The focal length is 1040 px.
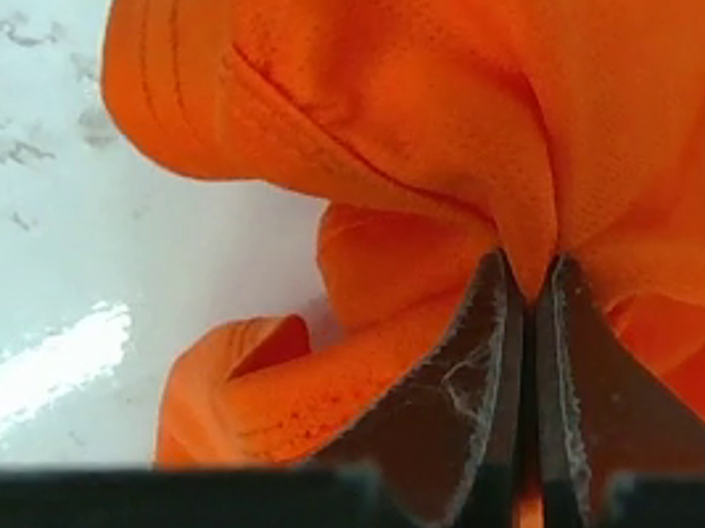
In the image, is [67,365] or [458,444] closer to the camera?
[458,444]

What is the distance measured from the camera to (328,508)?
0.118ft

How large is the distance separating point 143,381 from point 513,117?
0.235 m

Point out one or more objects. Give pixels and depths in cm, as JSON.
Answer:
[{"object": "orange-red t-shirt", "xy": [495, 3], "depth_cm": 14.6}]

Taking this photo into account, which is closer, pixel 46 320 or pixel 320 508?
pixel 320 508

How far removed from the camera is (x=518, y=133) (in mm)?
149

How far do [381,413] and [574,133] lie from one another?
0.239ft

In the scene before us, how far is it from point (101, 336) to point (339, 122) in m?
0.221

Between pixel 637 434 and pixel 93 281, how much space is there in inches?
11.24

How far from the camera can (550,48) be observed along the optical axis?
0.484 feet

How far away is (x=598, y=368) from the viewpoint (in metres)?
0.100

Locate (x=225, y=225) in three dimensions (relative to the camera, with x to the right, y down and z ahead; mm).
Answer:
(-40, -13, 350)

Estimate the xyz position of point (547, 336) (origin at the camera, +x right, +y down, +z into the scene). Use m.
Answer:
(0.021, 0.008, 0.112)

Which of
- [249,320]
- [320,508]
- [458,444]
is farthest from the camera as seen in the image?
[249,320]

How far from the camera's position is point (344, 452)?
3.36 inches

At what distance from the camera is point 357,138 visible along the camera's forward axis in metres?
0.151

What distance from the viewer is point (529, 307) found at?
0.126 meters

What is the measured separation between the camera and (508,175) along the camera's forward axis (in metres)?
0.148
